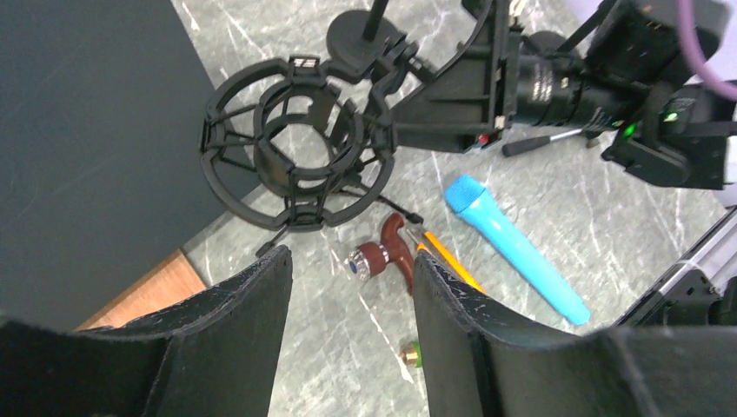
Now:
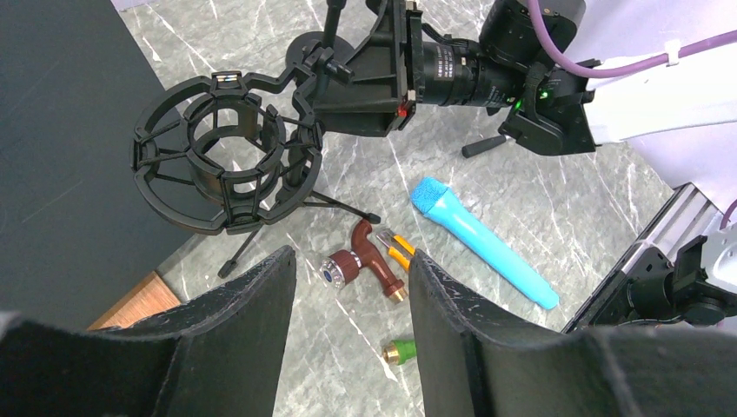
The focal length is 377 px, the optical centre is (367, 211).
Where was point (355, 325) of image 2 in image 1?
[375, 322]
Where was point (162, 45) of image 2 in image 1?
[201, 13]
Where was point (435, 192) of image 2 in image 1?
[472, 192]
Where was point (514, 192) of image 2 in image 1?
[552, 197]
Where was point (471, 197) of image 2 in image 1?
[507, 199]
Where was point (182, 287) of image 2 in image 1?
[206, 267]
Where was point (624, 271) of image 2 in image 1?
[662, 292]
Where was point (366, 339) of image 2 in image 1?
[385, 337]
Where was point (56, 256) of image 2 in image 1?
[85, 230]
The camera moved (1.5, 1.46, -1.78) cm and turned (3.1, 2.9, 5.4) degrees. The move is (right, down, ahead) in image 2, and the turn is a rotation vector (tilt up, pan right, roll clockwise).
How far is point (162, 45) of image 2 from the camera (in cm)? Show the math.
Same point in image 1: (201, 13)
Lens distortion: small
Corrected for the turn = (201, 13) rotated by (-3.1, -2.9, -5.4) degrees = (165, 51)
Shift in y = 51 - 45 = 6 px, too small to triangulate
Estimated depth ≈ 50.1 cm
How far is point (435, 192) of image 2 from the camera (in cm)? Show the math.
Same point in image 1: (472, 192)
Lens distortion: small
Corrected for the turn = (472, 192) rotated by (-3.1, -2.9, -5.4) degrees = (450, 204)
Shift in x = 450 - 435 = 15 px
Pixels from centre = 450 - 367 = 83 px
Depth = (focal length · move right - pixels from centre · move ahead) / shift = (377 · 1.5 - 83 · (-1.78)) / 15 = (565.5 - (-147.74)) / 15 = 713.24 / 15 = 47.5 cm
